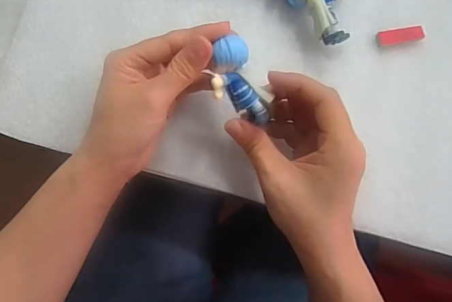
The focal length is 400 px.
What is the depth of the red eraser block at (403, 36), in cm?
33.0
